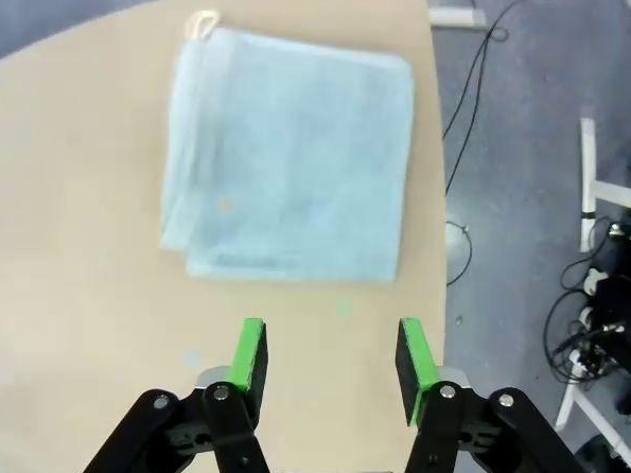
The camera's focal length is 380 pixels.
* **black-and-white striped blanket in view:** False.
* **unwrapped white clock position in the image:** Unwrapped white clock not found.
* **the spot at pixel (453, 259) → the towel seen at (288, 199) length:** 1.09 m.
